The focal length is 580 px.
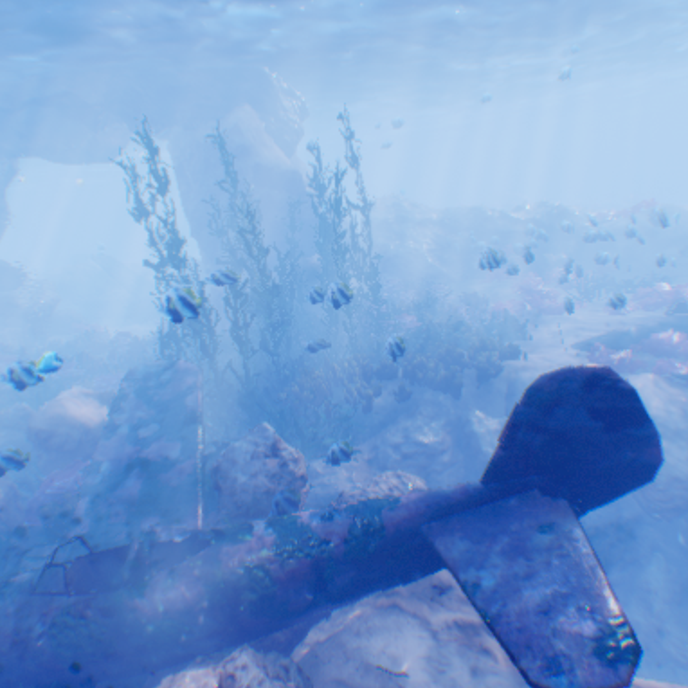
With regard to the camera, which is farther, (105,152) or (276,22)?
(105,152)

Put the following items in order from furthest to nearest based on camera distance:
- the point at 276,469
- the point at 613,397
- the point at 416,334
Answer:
the point at 416,334 → the point at 276,469 → the point at 613,397

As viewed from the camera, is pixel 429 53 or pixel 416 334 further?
pixel 429 53

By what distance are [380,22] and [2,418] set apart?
802 inches

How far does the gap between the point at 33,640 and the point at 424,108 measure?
51.9 meters

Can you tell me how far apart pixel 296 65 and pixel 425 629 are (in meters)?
28.1

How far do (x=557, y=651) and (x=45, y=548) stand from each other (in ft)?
32.2

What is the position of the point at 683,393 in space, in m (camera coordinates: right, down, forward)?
(8.45, 1.15, 14.76)

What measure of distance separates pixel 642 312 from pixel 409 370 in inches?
473

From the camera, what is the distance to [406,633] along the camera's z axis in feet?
22.8

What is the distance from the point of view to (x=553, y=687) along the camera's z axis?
15.5 ft

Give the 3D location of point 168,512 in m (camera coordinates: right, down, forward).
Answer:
(-3.01, 2.82, 10.10)

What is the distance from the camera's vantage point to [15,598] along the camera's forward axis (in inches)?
295

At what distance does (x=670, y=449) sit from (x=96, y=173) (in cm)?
7517

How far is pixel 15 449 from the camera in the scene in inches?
364

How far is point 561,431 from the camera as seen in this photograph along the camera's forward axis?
676 centimetres

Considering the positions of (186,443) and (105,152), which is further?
(105,152)

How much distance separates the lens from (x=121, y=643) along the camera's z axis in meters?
7.23

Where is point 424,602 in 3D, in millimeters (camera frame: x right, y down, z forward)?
(957, 3074, 7336)

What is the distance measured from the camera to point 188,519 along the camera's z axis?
984 cm

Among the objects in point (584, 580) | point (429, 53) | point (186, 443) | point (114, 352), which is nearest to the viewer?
point (584, 580)

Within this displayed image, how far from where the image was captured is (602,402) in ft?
21.8

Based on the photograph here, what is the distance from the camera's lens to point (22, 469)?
15.4 m
